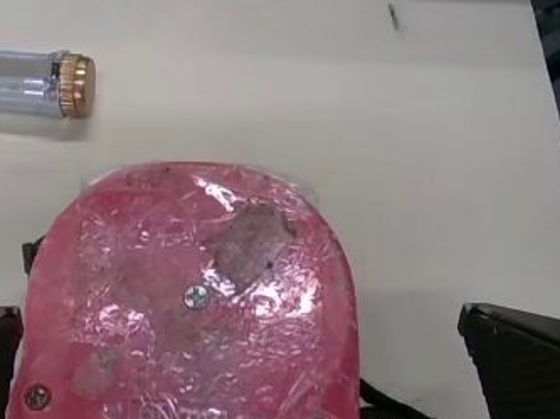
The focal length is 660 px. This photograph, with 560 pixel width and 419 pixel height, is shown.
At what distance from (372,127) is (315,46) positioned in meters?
0.024

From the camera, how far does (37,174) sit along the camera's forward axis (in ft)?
0.436

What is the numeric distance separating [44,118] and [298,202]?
64 mm

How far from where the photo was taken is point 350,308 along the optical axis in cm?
10.3

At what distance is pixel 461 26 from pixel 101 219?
10.5 centimetres

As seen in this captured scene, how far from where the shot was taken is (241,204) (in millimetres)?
109

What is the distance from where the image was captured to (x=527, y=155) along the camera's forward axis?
0.154 meters

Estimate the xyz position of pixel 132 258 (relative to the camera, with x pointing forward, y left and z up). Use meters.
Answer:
(0.102, 0.023, -0.008)

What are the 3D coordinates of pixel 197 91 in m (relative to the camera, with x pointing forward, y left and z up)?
(0.148, 0.018, 0.026)

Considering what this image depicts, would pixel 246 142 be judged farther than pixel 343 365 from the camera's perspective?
Yes

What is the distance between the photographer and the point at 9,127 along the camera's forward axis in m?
0.137

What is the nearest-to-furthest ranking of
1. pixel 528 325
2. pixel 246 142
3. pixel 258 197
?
pixel 528 325, pixel 258 197, pixel 246 142

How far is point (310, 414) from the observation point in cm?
9.4

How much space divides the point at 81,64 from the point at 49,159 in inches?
0.82

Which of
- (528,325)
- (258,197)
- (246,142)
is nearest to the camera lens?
(528,325)

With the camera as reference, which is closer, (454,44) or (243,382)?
(243,382)

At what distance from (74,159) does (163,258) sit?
0.045m

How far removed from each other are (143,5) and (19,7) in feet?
0.095

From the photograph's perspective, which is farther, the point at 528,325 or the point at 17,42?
the point at 17,42

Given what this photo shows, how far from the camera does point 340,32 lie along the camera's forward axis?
0.161 metres

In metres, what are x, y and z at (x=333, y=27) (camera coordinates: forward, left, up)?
(0.161, -0.012, 0.042)

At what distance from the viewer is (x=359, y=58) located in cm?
15.8

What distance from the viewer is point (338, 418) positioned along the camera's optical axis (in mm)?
95
